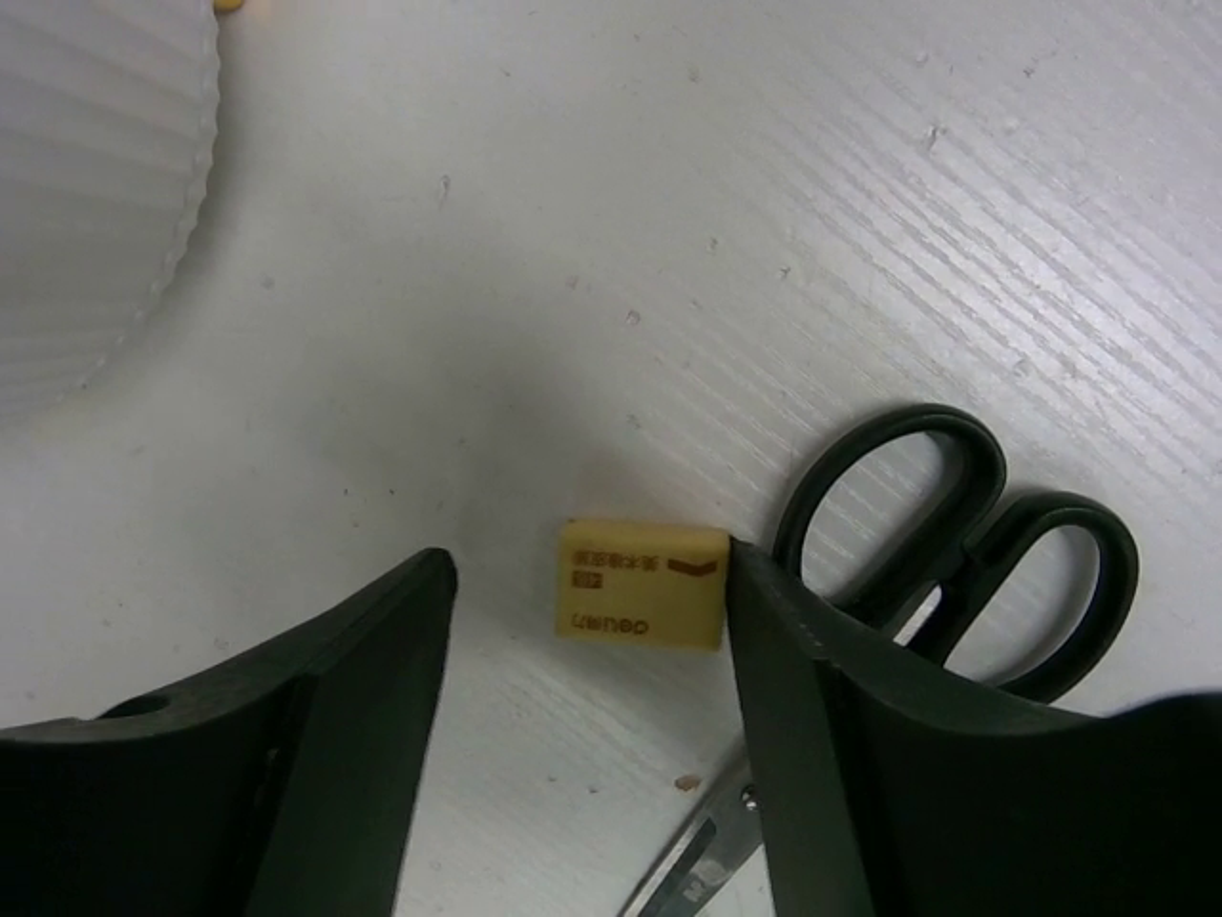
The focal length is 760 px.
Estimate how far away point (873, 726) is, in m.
0.06
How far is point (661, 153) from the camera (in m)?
0.14
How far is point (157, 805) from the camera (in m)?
0.05
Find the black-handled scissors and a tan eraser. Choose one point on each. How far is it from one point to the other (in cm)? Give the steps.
Black-handled scissors: pixel (955, 554), depth ≈ 14.0 cm
Tan eraser: pixel (638, 583), depth ≈ 14.2 cm
Difference across the image ≈ 5.9 cm
Depth difference = 14.2 - 14.0 = 0.2 cm
Distance = sqrt(difference across the image^2 + depth difference^2) = sqrt(5.9^2 + 0.2^2) = 5.9 cm
